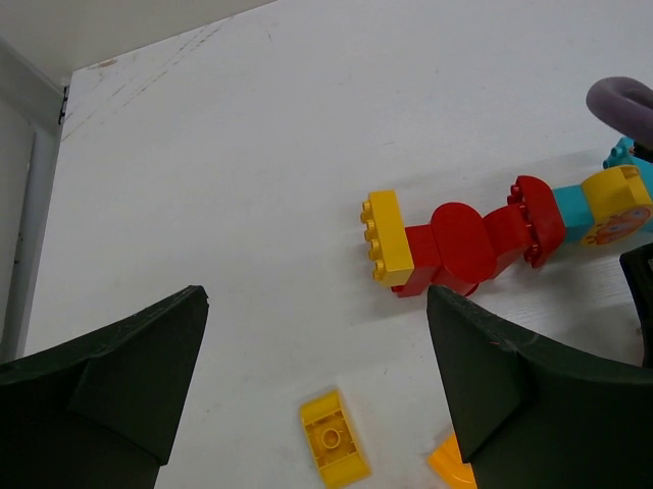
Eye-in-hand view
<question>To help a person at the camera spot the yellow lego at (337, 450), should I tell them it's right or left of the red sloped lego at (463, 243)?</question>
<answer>left</answer>
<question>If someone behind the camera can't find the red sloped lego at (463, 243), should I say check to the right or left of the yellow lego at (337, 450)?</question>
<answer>right</answer>
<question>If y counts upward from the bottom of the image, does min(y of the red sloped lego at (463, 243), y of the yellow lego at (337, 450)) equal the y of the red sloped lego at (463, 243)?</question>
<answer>no</answer>
